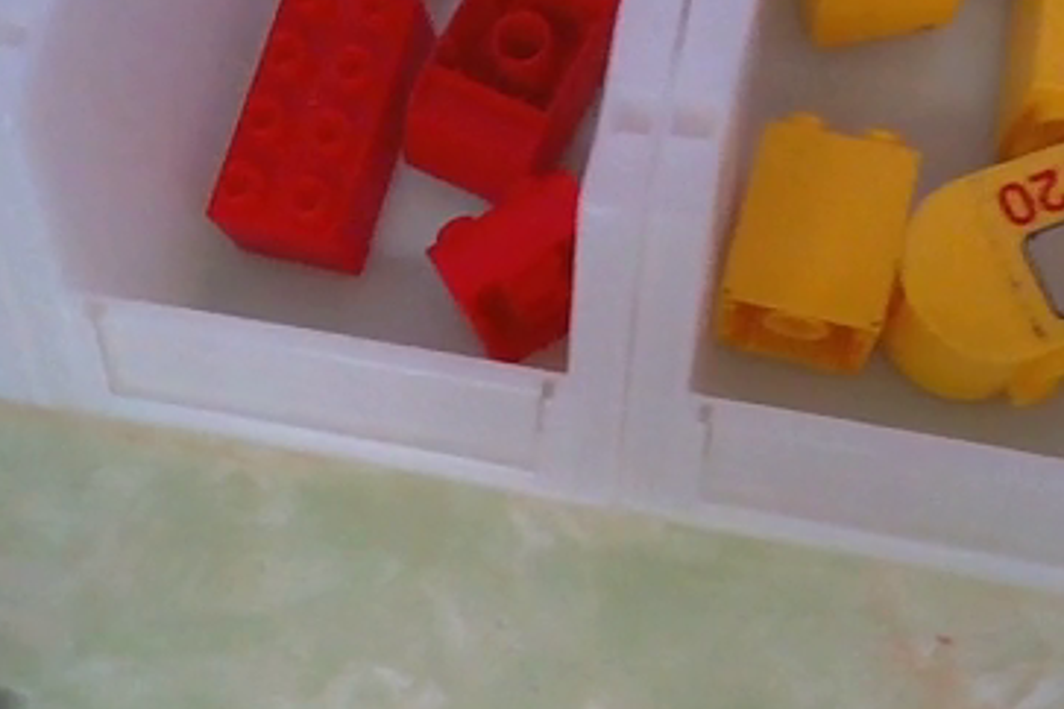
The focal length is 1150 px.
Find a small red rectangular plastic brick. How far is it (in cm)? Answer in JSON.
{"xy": [300, 191], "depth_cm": 24.6}
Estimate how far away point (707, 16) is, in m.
0.187
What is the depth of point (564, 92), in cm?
24.5
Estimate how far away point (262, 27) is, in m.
0.275
